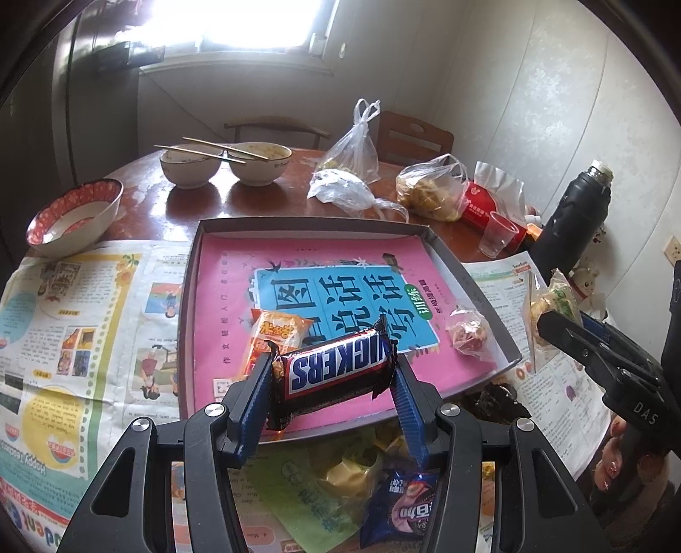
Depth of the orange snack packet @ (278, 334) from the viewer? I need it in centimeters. about 18.9 cm
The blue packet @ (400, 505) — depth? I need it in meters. about 0.123 m
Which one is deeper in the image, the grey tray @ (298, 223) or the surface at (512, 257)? the surface at (512, 257)
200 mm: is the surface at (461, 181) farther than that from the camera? yes
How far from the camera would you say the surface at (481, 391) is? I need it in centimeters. about 18.7 cm
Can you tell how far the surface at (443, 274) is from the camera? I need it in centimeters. about 32.3 cm
